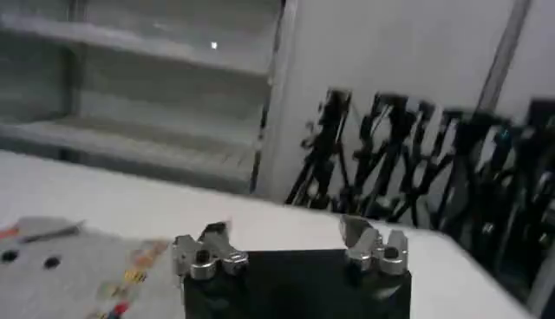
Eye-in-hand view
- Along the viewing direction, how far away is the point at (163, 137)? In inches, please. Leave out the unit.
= 43.5
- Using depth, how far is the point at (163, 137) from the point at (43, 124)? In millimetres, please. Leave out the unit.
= 417
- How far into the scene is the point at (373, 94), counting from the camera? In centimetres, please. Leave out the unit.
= 143.5
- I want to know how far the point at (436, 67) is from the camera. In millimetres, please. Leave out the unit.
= 1408
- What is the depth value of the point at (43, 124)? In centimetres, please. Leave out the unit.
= 103.0
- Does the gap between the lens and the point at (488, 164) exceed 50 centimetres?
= Yep
